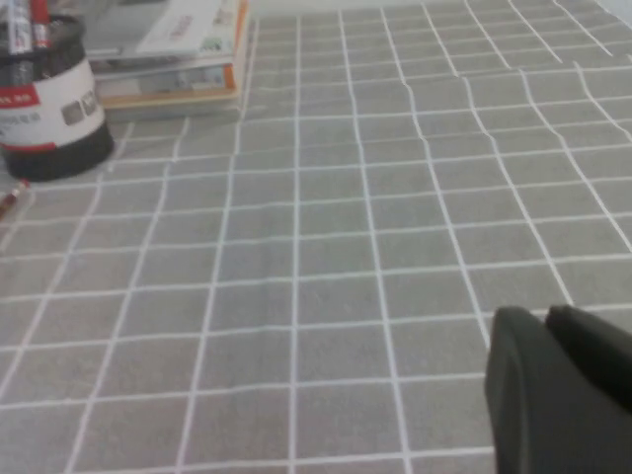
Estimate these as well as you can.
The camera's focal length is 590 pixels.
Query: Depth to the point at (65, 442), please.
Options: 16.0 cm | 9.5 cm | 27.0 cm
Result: 27.0 cm
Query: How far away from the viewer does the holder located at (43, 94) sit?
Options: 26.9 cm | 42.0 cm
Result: 42.0 cm
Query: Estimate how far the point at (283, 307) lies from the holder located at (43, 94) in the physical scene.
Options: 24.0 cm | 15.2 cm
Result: 24.0 cm
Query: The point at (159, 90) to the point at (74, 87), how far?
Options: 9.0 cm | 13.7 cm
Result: 9.0 cm
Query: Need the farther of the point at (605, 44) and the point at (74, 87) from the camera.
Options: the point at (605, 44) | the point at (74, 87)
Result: the point at (605, 44)
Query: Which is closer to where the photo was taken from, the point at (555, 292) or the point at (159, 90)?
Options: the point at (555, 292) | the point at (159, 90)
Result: the point at (555, 292)
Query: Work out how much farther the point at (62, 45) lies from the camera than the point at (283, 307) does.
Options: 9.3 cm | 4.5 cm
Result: 9.3 cm
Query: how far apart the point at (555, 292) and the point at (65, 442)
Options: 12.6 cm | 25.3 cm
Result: 25.3 cm
